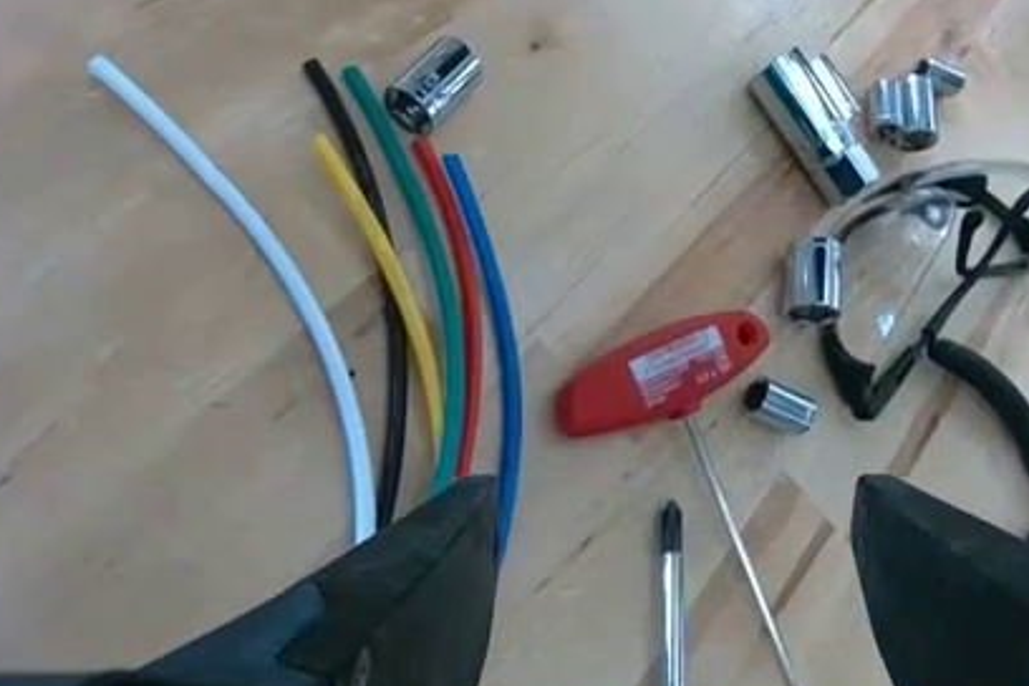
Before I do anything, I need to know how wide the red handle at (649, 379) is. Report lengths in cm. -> Width-wise, the red handle at (649, 379) comes in at 2.6 centimeters.
